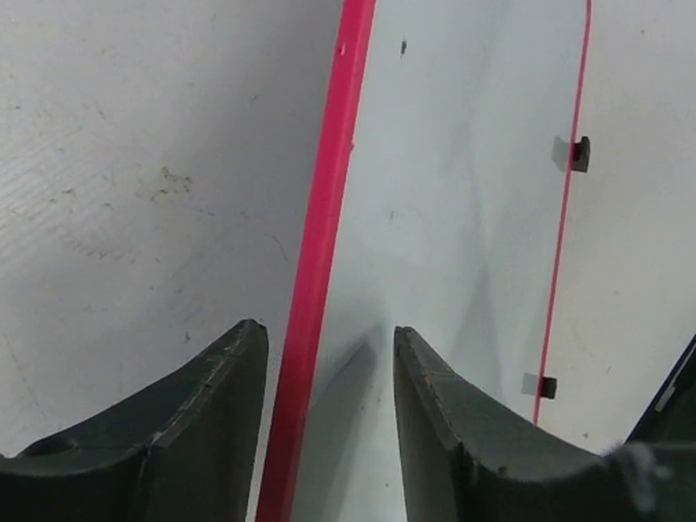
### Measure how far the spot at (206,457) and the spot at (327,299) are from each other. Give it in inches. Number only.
2.1

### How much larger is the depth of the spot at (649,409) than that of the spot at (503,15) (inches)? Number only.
9.2

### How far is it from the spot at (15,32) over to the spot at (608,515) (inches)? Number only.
11.3

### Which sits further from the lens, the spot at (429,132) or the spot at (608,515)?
spot at (429,132)

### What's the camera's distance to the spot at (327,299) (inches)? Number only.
5.3

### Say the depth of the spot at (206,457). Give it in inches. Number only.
3.6

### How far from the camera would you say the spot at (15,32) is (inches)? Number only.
9.8

